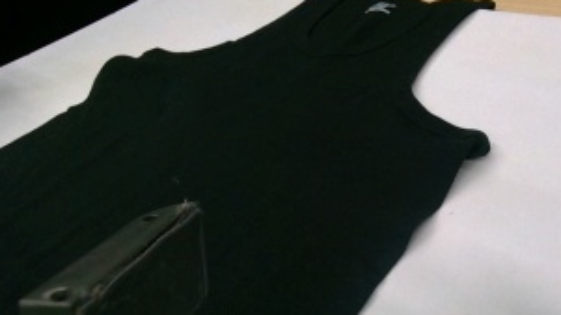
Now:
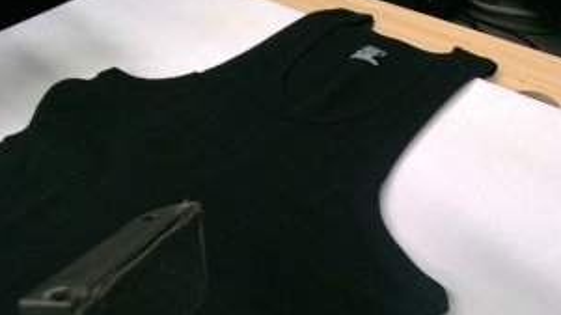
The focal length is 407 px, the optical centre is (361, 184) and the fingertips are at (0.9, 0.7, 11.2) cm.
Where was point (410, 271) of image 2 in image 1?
[448, 128]
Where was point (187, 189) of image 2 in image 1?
[234, 116]
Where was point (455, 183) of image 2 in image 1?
[477, 74]
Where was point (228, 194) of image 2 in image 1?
[274, 111]
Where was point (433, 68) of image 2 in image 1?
[439, 7]
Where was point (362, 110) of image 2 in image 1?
[383, 42]
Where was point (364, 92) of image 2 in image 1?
[382, 30]
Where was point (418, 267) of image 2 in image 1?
[454, 125]
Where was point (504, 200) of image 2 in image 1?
[521, 78]
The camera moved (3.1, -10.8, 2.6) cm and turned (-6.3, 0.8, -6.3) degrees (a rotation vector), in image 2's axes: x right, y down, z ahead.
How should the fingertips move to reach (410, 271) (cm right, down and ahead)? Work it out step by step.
Match in image 1: (448, 128)
Lens distortion: small
Corrected for the turn = (448, 128) rotated by (6.3, -0.8, 6.3) degrees = (452, 92)
Shift in y = 92 − 271 = -179 px
Pixels from centre = 92 − 184 = -92 px
Depth = (focal length × move down − pixels from centre × move ahead) / shift = (407 × (-10.8) − (-92) × 2.6) / (-179) = (-4395.6 − (-239.2)) / (-179) = -4156.4 / (-179) = 23.2 cm
Right of the camera = (x − centre x) × depth / focal length = (410 − 361) × 23.2 / 407 = 2.8 cm
Down from the camera = (y − centre y) × depth / focal length = (271 − 184) × 23.2 / 407 = 5.0 cm
Offset = (right, down, depth) − fingertips = (2.8, 5.0, 23.2) − (0.9, 0.7, 11.2) = (1.9, 4.3, 12.0) cm
Between the fingers? no
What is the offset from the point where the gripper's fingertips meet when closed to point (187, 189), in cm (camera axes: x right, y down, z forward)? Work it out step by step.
Match in image 1: (234, 116)
Lens distortion: small
Corrected for the turn = (234, 116) rotated by (6.3, -0.8, 6.3) degrees = (235, 54)
Shift in y = 54 − 189 = -135 px
Pixels from centre = 54 − 184 = -130 px
Depth = (focal length × move down − pixels from centre × move ahead) / shift = (407 × (-10.8) − (-130) × 2.6) / (-135) = (-4395.6 − (-338)) / (-135) = -4057.6 / (-135) = 30.1 cm
Right of the camera = (x − centre x) × depth / focal length = (187 − 361) × 30.1 / 407 = -12.9 cm
Down from the camera = (y − centre y) × depth / focal length = (189 − 184) × 30.1 / 407 = 0.4 cm
Offset = (right, down, depth) − fingertips = (-12.9, 0.4, 30.1) − (0.9, 0.7, 11.2) = (-13.8, -0.3, 18.9) cm
Between the fingers? no
